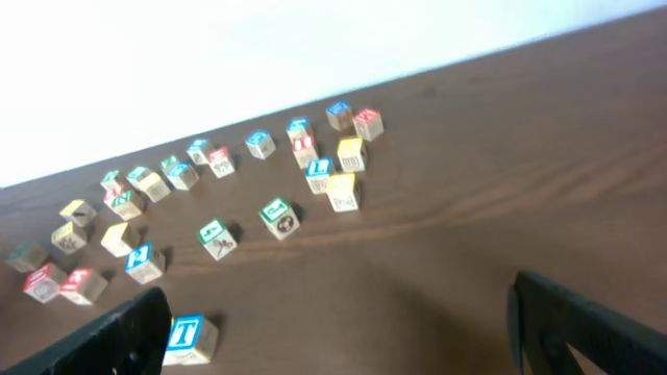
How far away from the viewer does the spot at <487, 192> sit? 349 mm
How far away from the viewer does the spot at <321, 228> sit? 380 mm
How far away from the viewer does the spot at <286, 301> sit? 323 mm
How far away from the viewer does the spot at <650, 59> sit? 435 mm
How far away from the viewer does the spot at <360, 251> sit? 341 mm
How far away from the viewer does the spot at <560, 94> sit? 435 mm
